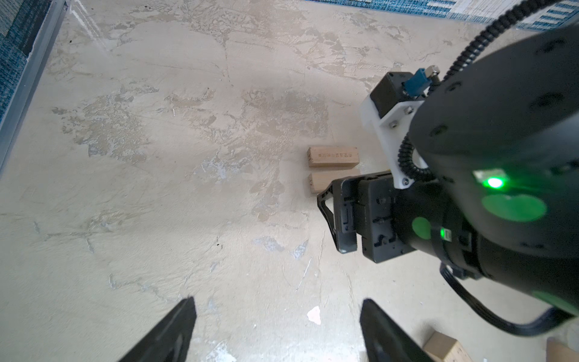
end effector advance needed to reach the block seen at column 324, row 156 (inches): 8.5
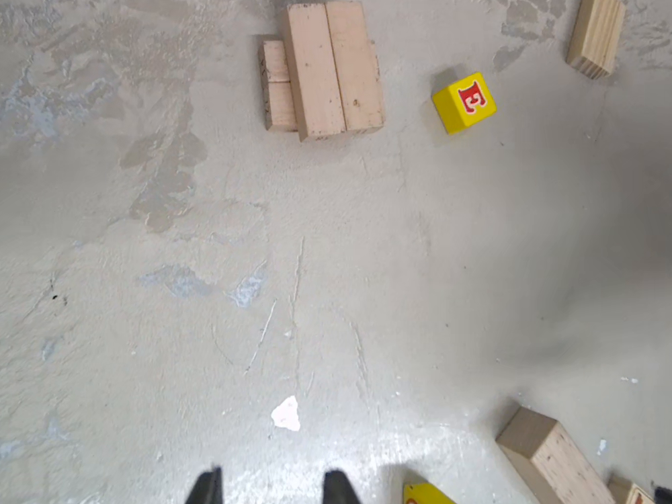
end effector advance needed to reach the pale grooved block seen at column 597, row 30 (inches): 11.6
